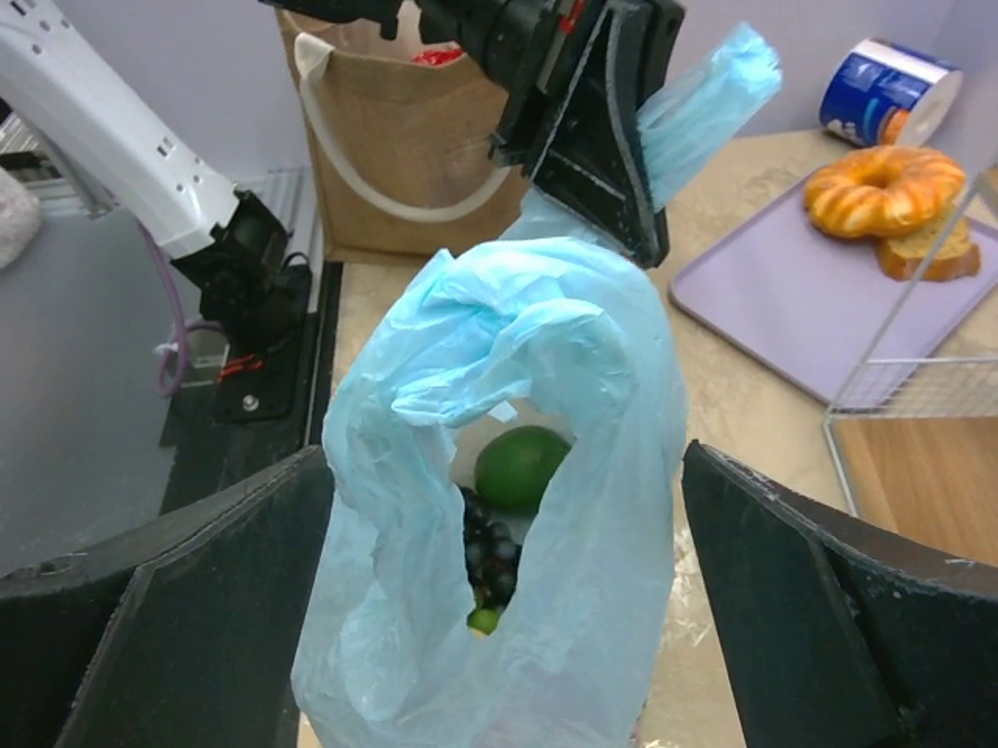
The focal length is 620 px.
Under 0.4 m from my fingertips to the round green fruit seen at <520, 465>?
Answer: yes
